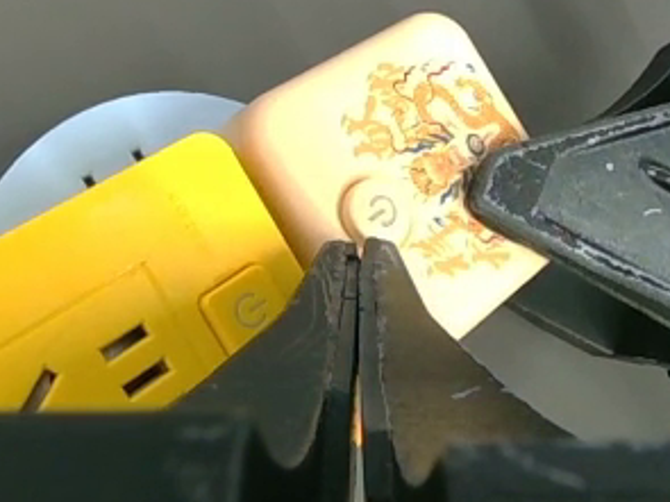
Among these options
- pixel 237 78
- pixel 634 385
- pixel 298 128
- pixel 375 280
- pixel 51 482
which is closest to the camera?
pixel 51 482

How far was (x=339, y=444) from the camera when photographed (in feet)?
0.25

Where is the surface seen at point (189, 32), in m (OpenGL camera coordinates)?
(-0.040, 0.059, -0.238)

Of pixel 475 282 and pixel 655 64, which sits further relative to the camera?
pixel 655 64

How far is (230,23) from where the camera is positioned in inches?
9.59

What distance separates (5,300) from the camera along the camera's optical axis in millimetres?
131

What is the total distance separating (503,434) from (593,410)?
264 millimetres

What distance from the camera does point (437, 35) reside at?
0.552 ft

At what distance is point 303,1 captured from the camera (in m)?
0.26

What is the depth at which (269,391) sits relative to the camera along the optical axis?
0.284ft

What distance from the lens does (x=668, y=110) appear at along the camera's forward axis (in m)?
0.17

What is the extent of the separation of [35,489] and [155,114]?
17.9 cm

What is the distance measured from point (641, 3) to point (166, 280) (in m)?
0.25

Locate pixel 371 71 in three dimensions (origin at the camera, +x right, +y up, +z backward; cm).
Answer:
(0.7, 3.3, -16.2)

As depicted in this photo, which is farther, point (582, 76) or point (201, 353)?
point (582, 76)

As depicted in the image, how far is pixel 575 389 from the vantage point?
0.926 ft

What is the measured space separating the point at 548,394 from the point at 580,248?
0.403ft

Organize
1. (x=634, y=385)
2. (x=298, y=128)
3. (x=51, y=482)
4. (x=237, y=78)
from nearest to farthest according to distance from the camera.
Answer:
(x=51, y=482), (x=298, y=128), (x=237, y=78), (x=634, y=385)

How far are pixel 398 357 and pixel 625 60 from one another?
25.2 centimetres

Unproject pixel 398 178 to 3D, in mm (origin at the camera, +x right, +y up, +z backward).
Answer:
(12, 13, -160)

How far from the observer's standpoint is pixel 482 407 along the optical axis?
0.272 feet

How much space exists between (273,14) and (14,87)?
0.08 meters

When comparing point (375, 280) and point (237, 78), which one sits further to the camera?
point (237, 78)
